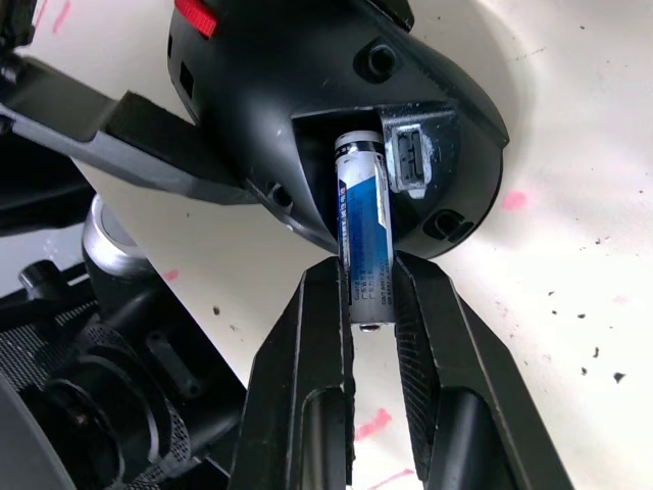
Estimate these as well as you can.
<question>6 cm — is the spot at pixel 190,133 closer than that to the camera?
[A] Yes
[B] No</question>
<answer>B</answer>
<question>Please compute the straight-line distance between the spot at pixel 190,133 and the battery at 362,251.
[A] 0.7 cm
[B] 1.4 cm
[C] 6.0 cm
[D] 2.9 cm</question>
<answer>C</answer>
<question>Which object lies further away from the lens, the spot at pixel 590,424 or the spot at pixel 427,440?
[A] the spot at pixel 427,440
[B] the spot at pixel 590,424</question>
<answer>B</answer>
